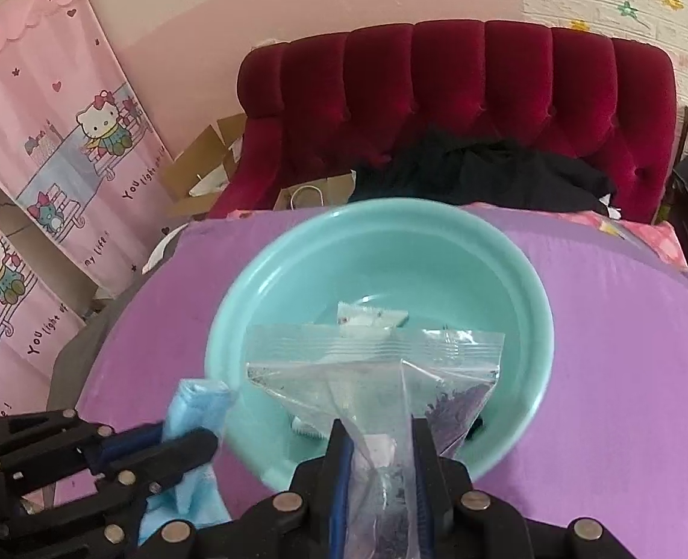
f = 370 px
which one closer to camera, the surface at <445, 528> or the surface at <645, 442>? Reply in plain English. The surface at <445, 528>.
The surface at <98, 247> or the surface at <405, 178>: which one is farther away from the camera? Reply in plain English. The surface at <98, 247> is more distant.
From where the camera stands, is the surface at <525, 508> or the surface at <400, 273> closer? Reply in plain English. That would be the surface at <525, 508>.
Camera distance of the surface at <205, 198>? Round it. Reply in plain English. I'd estimate 1.11 meters.
